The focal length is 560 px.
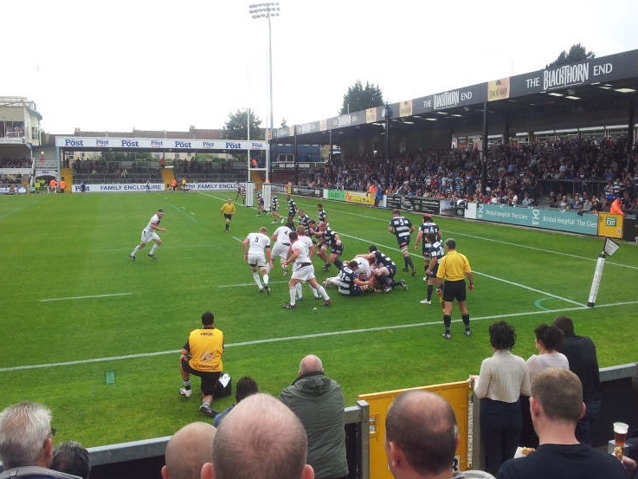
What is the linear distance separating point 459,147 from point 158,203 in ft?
88.9

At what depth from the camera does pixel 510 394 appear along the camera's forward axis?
210 inches

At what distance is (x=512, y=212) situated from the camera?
30.0m

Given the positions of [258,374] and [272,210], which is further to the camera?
[272,210]

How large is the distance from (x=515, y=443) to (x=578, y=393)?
2.55 meters

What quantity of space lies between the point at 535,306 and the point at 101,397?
32.6 ft

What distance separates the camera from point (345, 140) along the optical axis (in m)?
70.3

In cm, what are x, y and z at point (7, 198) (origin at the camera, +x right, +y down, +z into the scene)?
(-3033, -397, 5459)

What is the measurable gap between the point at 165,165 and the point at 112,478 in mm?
78897

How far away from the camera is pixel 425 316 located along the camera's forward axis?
41.5ft

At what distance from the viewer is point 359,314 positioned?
1292 cm

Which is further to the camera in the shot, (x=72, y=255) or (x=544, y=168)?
(x=544, y=168)

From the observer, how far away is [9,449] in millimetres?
2977

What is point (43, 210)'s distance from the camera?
41199 mm

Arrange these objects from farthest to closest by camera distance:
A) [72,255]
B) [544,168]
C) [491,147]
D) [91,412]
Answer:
[491,147] > [544,168] > [72,255] > [91,412]

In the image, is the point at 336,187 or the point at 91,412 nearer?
the point at 91,412

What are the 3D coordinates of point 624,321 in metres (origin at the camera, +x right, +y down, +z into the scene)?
(6.66, 1.79, 11.99)

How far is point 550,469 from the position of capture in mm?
2888

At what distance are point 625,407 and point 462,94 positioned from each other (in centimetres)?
3046

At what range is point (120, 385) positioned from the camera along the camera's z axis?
8.91 m

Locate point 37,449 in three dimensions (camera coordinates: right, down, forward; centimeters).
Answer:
(-151, 113, 302)

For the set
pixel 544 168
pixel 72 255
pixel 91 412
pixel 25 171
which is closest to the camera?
pixel 91 412

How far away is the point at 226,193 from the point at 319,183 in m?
11.1
